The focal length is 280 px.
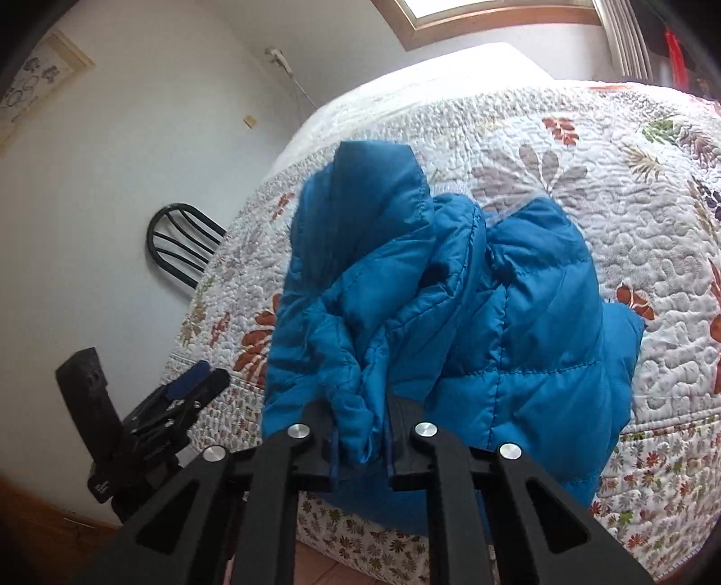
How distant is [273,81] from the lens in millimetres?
1489

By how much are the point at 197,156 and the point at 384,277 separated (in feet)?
5.12

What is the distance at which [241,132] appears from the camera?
4.431 feet

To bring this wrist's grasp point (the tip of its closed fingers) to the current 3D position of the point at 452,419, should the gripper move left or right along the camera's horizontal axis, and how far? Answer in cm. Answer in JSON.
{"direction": "right", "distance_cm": 5.0}

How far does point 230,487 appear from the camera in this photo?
63mm

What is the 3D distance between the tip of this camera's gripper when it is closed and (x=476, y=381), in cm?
6.5

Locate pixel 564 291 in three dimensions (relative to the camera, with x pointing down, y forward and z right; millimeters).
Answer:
(-9, 128, 119)

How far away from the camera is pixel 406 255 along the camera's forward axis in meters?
0.13

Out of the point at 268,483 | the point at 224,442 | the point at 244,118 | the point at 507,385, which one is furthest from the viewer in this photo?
the point at 244,118

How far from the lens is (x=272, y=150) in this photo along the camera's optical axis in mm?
1563

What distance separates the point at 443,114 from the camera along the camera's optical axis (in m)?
0.44

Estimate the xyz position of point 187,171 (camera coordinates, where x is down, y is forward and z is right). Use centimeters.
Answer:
(-70.3, 109.8, -89.4)

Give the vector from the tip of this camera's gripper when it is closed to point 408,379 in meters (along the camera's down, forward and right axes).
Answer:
(0.000, 0.004, 0.023)

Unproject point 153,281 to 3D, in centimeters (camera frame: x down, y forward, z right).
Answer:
(-11.4, 98.8, -92.7)

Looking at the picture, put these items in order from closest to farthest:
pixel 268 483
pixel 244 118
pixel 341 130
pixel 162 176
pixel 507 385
pixel 268 483 → pixel 507 385 → pixel 341 130 → pixel 162 176 → pixel 244 118

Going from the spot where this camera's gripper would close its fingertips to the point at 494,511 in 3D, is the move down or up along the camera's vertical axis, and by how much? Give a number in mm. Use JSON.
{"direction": "down", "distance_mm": 23}

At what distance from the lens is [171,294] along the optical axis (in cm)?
106.1

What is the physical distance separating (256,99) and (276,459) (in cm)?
210.4

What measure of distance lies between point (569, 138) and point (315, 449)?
0.46 m

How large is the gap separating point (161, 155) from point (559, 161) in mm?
1544

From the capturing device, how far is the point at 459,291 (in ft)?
0.43

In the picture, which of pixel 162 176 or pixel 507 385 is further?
pixel 162 176

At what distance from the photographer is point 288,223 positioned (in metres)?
0.54

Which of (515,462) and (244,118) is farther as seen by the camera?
(244,118)

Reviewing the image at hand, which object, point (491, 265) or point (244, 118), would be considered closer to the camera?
point (491, 265)

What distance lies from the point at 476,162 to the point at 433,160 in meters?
0.08

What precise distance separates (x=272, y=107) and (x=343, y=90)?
51.6 centimetres
